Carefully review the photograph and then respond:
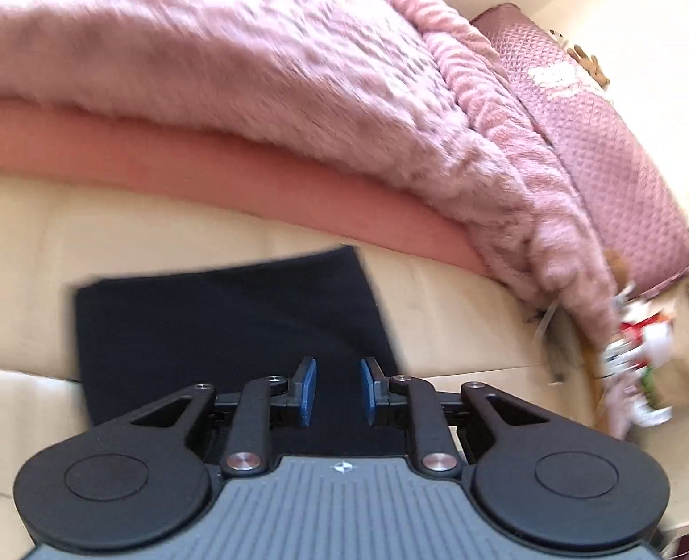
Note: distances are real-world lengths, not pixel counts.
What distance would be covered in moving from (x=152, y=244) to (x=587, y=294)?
61.1cm

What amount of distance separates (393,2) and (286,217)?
1.318 m

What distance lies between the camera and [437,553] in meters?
0.036

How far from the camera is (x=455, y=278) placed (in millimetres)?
462

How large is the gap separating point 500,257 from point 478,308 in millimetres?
130

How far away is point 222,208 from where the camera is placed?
0.938 feet

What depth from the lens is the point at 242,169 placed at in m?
0.308

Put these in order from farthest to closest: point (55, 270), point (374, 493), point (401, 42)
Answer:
1. point (401, 42)
2. point (55, 270)
3. point (374, 493)

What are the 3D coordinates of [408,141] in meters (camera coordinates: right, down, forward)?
(0.080, -0.172, 0.384)

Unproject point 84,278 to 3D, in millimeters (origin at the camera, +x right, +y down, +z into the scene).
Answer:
(-186, -2, 185)

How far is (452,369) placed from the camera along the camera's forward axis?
0.378 m

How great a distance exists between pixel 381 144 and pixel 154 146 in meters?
0.255

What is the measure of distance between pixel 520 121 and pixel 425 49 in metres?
0.497

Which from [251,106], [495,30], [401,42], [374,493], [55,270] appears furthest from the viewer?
[495,30]

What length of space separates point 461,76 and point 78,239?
933mm

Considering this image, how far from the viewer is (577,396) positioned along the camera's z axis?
570 mm

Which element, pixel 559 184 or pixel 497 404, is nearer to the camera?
pixel 497 404

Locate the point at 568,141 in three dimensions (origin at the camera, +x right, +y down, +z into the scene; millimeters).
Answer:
(1043, -649, 1192)

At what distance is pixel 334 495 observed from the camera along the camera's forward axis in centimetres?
5.0

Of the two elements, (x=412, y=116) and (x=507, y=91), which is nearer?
(x=412, y=116)

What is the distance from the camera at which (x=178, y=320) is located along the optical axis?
0.212m

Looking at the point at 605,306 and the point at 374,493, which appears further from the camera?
the point at 605,306

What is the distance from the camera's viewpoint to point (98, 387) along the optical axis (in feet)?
0.521
